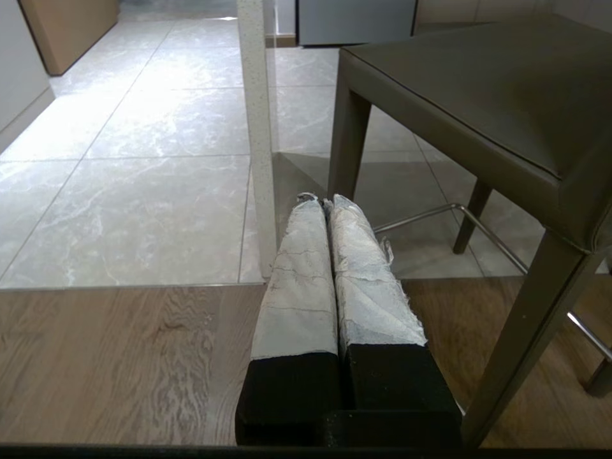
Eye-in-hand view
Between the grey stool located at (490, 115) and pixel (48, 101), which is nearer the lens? the grey stool located at (490, 115)
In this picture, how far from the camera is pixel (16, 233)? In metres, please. 1.082 metres
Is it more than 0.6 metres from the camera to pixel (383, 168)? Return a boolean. true
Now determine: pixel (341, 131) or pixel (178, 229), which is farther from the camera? pixel (178, 229)
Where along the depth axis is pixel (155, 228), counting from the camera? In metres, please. 1.109 metres
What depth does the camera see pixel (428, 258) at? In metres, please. 1.040 metres
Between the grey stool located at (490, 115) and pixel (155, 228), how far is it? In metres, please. 0.913 metres
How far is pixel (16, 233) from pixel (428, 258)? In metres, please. 1.092 metres
